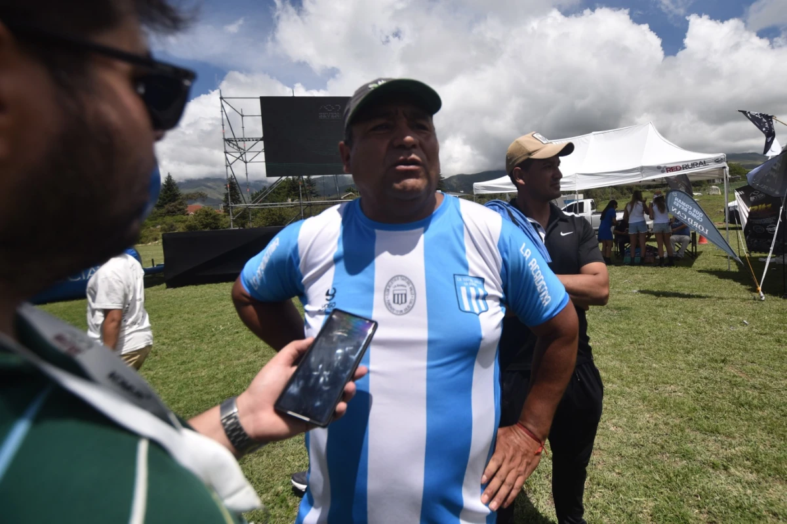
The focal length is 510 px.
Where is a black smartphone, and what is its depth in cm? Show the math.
Position in the image: (327, 367)
Opposite edges: (298, 418), (357, 315)
Apparent span = √((357 − 298)² + (418 − 315)²) = 119 px
Actual span ≈ 17.1 cm
Distance = focal length × actual span ÷ apparent span = 510 × 17.1 ÷ 119 = 73.3 cm
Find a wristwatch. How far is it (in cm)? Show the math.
Position in the image: (236, 428)
Opposite edges: (223, 402), (248, 452)
Apparent span = √((248 − 223)² + (452 − 402)²) = 56 px
Actual span ≈ 7.3 cm
Distance = focal length × actual span ÷ apparent span = 510 × 7.3 ÷ 56 = 66.5 cm
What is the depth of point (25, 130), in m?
0.395
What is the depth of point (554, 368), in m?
0.960
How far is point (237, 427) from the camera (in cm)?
66.0
